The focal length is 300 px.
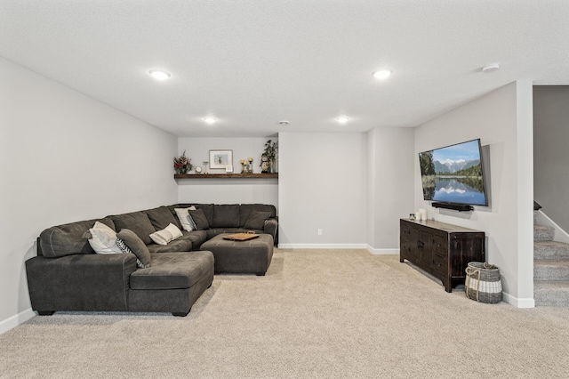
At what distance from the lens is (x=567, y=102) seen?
4.10 metres

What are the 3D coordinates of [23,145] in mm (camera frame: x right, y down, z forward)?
(-2550, -430, 2932)

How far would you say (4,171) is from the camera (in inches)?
108

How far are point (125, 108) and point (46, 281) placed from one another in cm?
256

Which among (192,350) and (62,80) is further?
(62,80)

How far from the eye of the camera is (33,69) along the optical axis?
118 inches

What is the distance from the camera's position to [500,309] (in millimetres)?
3205

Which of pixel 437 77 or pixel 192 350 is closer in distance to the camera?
pixel 192 350

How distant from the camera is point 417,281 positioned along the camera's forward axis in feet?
13.6

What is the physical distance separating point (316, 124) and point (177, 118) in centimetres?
248

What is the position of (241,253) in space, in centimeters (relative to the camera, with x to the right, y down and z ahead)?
(-64, 94, 443)

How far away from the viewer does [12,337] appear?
2625mm

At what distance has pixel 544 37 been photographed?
7.64ft

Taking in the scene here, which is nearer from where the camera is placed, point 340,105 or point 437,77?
point 437,77

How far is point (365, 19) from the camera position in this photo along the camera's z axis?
205 centimetres

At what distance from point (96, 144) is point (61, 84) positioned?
0.84 m

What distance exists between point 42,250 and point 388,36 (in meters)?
3.76

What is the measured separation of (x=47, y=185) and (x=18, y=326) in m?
1.38

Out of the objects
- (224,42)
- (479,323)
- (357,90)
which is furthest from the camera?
(357,90)

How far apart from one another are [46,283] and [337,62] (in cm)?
354

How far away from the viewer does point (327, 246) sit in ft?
20.8

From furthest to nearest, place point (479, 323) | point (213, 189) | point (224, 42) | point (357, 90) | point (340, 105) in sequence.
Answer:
point (213, 189) → point (340, 105) → point (357, 90) → point (479, 323) → point (224, 42)

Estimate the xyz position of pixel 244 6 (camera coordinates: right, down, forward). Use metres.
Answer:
(-0.26, -1.16, 1.90)
